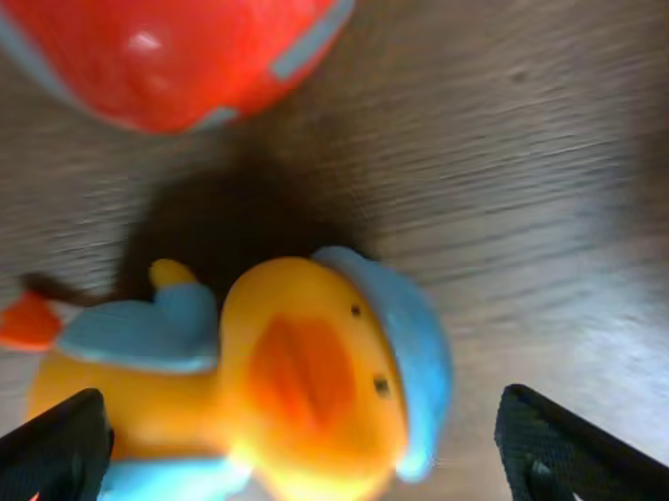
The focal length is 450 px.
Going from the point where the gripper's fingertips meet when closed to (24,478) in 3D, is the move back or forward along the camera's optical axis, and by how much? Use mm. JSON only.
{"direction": "back", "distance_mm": 30}

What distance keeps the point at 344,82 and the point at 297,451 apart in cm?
7.9

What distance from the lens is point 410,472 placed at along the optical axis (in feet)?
0.310

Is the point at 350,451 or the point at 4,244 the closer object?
the point at 350,451

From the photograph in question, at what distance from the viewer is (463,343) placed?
0.136 metres

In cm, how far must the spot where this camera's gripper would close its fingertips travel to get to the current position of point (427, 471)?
8.8

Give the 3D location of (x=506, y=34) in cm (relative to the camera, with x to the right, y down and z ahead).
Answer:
(3.7, -4.7, 9.9)

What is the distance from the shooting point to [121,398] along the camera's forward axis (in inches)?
3.64

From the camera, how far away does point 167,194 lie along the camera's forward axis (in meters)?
0.116

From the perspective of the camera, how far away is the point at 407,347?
0.090m

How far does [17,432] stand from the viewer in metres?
0.070

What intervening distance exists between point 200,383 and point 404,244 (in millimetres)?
62

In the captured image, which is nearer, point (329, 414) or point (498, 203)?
point (329, 414)

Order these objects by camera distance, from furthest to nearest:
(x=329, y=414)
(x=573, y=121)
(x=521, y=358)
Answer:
(x=521, y=358) > (x=573, y=121) > (x=329, y=414)

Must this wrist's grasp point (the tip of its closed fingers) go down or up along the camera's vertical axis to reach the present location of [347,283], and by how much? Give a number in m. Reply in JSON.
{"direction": "up", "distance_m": 0.027}

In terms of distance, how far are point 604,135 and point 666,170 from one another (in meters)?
0.019

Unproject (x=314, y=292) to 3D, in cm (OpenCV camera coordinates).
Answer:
(-0.4, 0.8, 8.9)

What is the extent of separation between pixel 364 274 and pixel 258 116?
0.150 ft

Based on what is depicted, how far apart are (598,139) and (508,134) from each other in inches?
0.83

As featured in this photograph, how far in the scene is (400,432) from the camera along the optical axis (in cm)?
8.8

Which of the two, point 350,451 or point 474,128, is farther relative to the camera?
point 474,128

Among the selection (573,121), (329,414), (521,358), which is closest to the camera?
(329,414)

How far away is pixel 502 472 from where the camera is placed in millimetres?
161

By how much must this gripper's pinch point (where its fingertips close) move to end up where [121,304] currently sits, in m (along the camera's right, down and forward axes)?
(-0.047, -0.020, 0.015)

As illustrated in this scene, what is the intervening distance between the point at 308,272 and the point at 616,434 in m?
0.126

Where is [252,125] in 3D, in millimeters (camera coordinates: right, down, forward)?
(-20, -30, 108)

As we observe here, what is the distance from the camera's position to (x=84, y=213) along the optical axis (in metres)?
0.119
